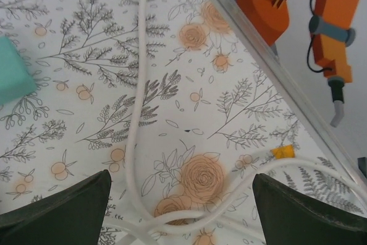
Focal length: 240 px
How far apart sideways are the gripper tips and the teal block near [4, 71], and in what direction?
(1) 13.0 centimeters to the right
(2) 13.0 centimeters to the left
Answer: (2)
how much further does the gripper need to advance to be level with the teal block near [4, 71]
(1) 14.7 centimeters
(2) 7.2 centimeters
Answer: (2)
